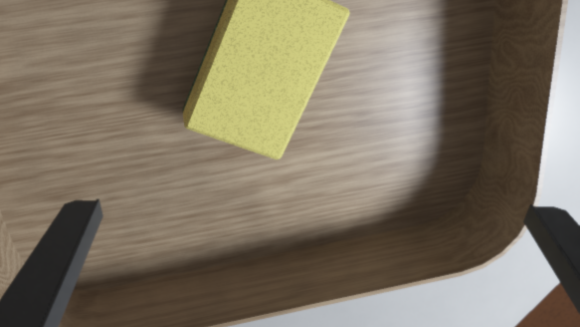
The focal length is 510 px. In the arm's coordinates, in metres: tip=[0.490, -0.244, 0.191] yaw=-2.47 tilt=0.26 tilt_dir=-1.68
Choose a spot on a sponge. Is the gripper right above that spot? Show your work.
Sponge: at (262, 62)
Where the gripper would land: (227, 50)
Error right in the picture ≈ 0.017 m
Error up in the picture ≈ -0.007 m
Picture right, in the arm's axes = (cos(yaw), sin(yaw)) = (cos(-2.47), sin(-2.47)) = (-0.783, -0.622)
Picture up, in the arm's axes = (-sin(yaw), cos(yaw)) = (0.622, -0.783)
Move = error right × picture right + error up × picture up = 0.017 × (-0.783, -0.622) + (-0.007) × (0.622, -0.783) = (-0.018, -0.005) m
Target = tip + move = (0.490, -0.244) + (-0.018, -0.005) = (0.472, -0.249) m
Length of the move = √((-0.018)² + (-0.005)²) = 0.019 m
Lined up (within 0.02 m)? 0.019 < 0.02, so yes
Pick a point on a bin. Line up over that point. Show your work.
Bin: at (209, 216)
Where the gripper would land: (227, 50)
Error right in the picture ≈ -0.010 m
Error up in the picture ≈ -0.108 m
Picture right, in the arm's axes = (cos(yaw), sin(yaw)) = (cos(-2.47), sin(-2.47)) = (-0.783, -0.622)
Picture up, in the arm's axes = (-sin(yaw), cos(yaw)) = (0.622, -0.783)
Move = error right × picture right + error up × picture up = -0.010 × (-0.783, -0.622) + (-0.108) × (0.622, -0.783) = (-0.059, 0.091) m
Target = tip + move = (0.490, -0.244) + (-0.059, 0.091) = (0.431, -0.153) m
Length of the move = √((-0.059)² + 0.091²) = 0.108 m
Lined up to begin with (within 0.02 m)? 0.108 ≥ 0.02, so no
